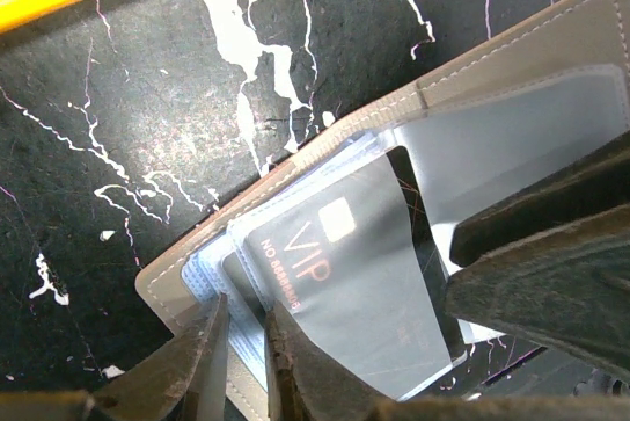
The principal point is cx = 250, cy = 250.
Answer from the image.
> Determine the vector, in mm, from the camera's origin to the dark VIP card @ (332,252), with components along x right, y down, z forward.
(25, 0, 152)
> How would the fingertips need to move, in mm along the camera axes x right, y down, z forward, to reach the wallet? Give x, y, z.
(95, -78, -9)
